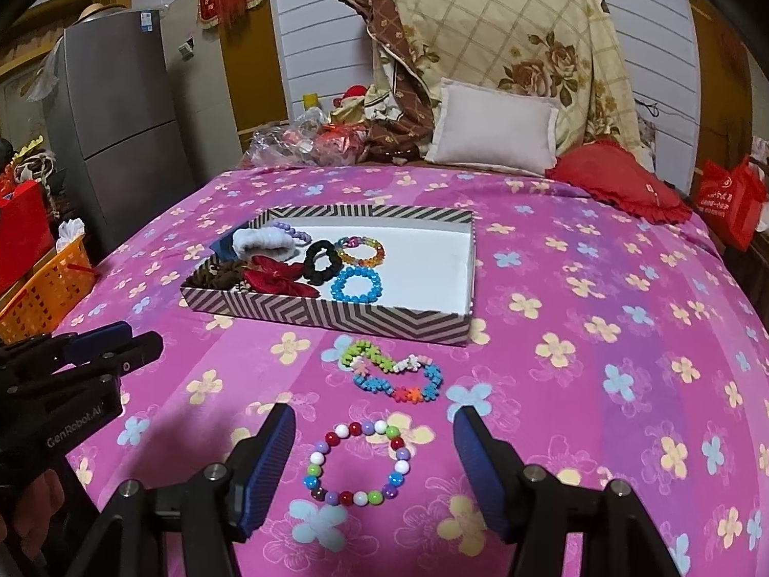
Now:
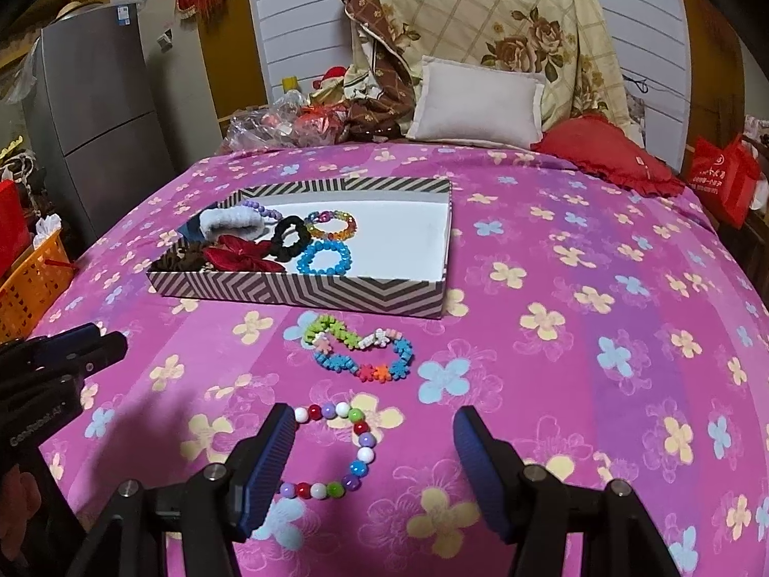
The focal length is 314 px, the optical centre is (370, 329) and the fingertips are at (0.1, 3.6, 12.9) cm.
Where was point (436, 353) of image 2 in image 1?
[462, 377]
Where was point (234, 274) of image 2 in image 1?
[273, 297]
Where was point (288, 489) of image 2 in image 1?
[332, 497]
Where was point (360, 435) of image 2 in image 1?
[397, 449]
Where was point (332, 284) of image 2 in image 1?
[368, 312]
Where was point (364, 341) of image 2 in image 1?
[398, 366]
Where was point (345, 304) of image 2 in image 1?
[379, 330]
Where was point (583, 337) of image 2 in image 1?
[591, 365]
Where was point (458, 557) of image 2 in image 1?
[482, 555]
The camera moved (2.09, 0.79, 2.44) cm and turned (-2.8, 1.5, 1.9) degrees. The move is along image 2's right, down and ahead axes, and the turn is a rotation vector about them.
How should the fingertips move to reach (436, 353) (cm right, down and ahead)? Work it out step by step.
Match in image 1: (462, 377)
Lens distortion: too large to triangulate
Depth by eye: about 22.1 cm
Right of the camera = (x - centre x) * depth / focal length = (436 - 370) * 22.1 / 314 = 4.6 cm
Down from the camera = (y - centre y) * depth / focal length = (353 - 329) * 22.1 / 314 = 1.7 cm
From the fingertips = (right, down, depth) - fingertips = (4.6, 1.7, 22.1) - (0.1, 3.6, 12.9) = (4.5, -1.9, 9.2) cm
Between the fingers? no
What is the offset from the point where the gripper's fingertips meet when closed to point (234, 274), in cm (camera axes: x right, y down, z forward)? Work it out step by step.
Match in image 1: (273, 297)
Lens distortion: too large to triangulate
Depth by eye: about 25.9 cm
Right of the camera: about -12.2 cm
Down from the camera: about -4.8 cm
From the fingertips = (right, down, depth) - fingertips = (-12.2, -4.8, 25.9) - (0.1, 3.6, 12.9) = (-12.3, -8.4, 13.0) cm
Between the fingers? no
